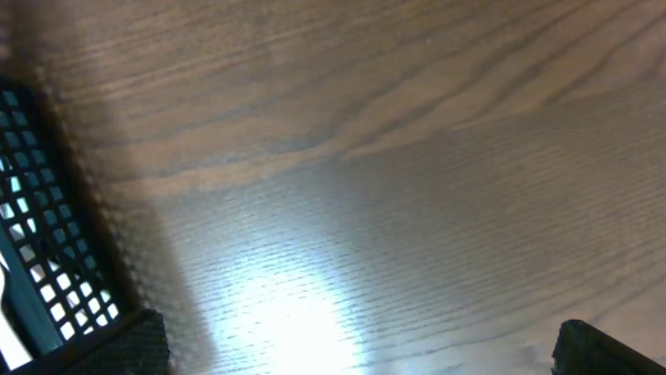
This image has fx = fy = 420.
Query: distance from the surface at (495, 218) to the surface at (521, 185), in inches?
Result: The surface at (521, 185) lies at a distance from the surface at (495, 218) of about 1.2 in.
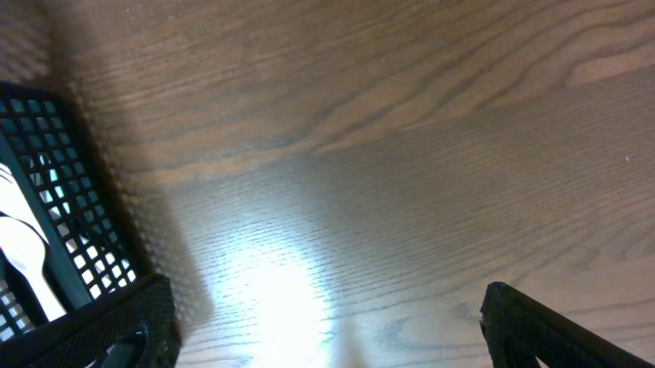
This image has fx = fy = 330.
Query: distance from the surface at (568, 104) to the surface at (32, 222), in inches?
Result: The surface at (32, 222) lies at a distance from the surface at (568, 104) of about 18.6 in.
